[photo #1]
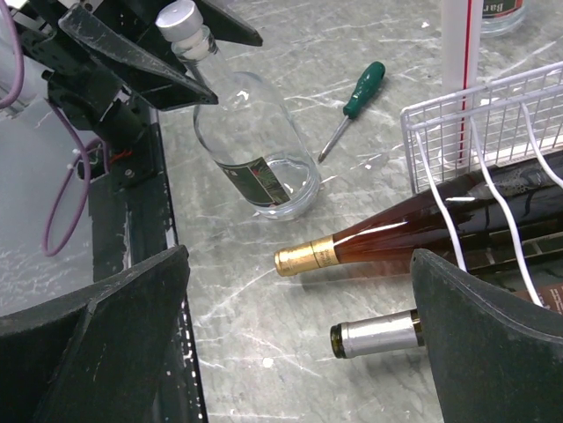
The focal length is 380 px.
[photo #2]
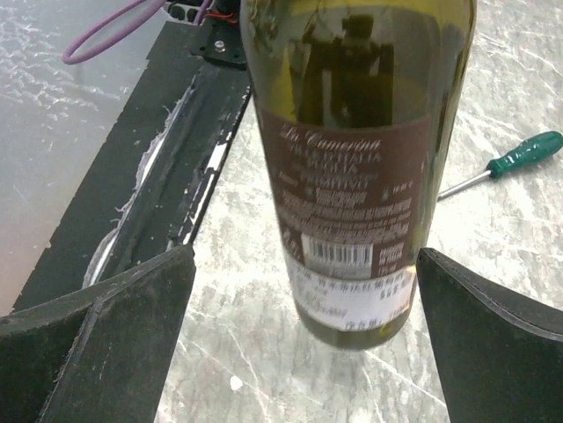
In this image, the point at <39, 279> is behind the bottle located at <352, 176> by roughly 0.217 meters.
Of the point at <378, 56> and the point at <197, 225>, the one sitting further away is the point at <197, 225>.
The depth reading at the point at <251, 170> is 0.387 meters.
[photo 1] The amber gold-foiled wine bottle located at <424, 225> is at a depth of 0.326 meters.
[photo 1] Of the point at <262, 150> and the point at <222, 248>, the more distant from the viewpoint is the point at <222, 248>.
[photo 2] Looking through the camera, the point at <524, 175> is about 0.377 meters away.
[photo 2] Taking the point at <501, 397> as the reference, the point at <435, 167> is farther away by 0.056 meters.
